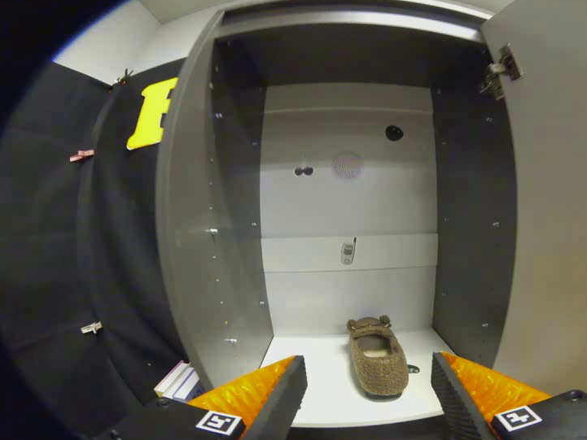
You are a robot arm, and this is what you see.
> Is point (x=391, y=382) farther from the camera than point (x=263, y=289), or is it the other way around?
point (x=263, y=289)
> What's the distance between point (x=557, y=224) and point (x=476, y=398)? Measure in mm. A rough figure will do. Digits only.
203
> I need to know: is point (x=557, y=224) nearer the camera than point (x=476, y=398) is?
No.
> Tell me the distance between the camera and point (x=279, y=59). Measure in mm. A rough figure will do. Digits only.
413
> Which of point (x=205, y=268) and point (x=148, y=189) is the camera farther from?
point (x=148, y=189)
